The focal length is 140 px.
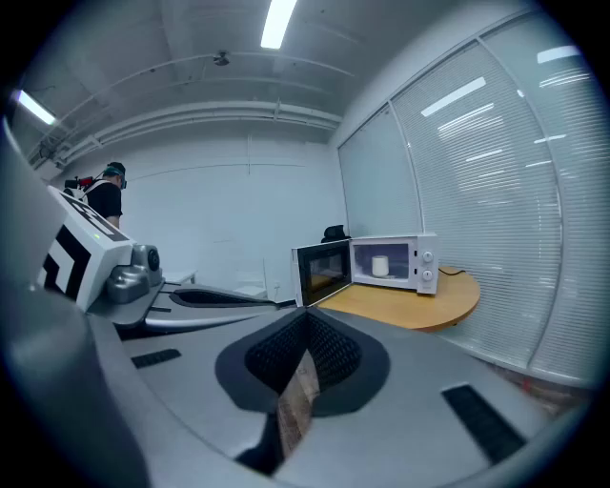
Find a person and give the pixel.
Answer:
[106,195]

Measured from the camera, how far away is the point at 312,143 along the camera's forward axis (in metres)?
2.362

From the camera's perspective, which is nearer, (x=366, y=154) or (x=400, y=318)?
(x=400, y=318)

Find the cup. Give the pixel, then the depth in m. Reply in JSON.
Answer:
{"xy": [381, 267], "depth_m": 0.690}

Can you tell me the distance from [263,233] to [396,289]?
1.833 m

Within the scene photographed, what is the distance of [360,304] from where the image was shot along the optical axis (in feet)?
1.798

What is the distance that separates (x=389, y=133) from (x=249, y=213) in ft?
6.743

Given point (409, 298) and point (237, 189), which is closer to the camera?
point (409, 298)

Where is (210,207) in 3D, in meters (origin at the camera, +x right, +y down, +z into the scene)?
(-1.395, -0.487, 1.832)

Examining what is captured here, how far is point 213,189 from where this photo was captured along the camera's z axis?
184.6 centimetres

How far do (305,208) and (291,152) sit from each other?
3.392ft

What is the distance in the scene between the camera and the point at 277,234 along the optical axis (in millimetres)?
2132

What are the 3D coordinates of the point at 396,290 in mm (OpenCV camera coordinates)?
(444, 243, 619)

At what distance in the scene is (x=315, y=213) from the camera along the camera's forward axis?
2.322m

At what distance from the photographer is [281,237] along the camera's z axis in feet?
7.054

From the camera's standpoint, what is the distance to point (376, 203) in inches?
63.46

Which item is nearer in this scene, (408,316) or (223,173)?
(408,316)

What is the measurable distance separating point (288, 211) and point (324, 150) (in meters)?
1.405

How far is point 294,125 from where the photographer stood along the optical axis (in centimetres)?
225.5
